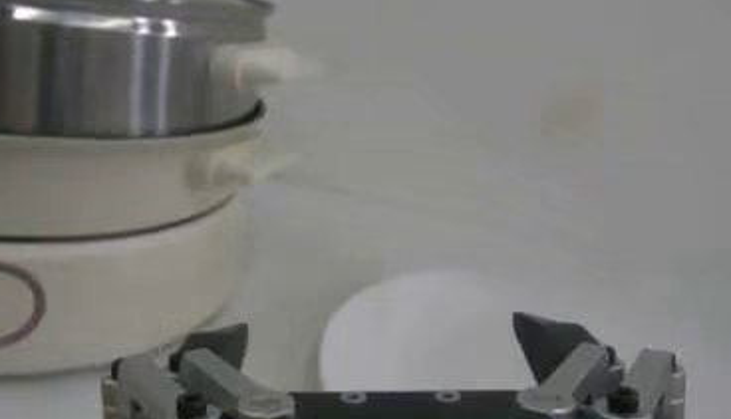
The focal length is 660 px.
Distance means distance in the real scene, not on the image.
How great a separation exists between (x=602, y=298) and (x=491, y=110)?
9.29 inches

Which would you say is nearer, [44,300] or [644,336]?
[44,300]

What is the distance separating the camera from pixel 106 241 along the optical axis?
357mm

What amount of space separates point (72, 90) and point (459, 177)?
1.670ft

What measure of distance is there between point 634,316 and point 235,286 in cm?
36.0

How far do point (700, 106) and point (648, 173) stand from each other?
87mm

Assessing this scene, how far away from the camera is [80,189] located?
33.4 cm

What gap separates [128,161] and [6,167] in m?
0.057

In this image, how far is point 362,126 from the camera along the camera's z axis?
0.761 meters

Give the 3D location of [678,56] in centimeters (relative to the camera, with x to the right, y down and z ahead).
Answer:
(32.4, -15.9, 67.5)

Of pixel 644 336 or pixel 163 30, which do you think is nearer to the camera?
pixel 163 30

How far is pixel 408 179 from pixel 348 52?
0.162 metres

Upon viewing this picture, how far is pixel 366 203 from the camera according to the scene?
767mm

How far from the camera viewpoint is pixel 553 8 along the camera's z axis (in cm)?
68.6

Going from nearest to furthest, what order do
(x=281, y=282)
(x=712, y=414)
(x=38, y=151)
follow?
(x=38, y=151) < (x=712, y=414) < (x=281, y=282)

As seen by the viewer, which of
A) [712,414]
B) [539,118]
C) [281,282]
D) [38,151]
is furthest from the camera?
[539,118]

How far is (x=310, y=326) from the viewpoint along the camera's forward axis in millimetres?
493

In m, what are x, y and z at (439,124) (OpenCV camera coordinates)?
(0.084, -0.097, 0.744)

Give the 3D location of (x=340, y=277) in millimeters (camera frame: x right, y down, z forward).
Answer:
(-22, 59, 578)

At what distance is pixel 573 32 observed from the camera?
68.9cm

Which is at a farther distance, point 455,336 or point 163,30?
point 455,336

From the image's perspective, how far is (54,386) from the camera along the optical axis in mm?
383

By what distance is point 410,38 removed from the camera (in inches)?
28.56
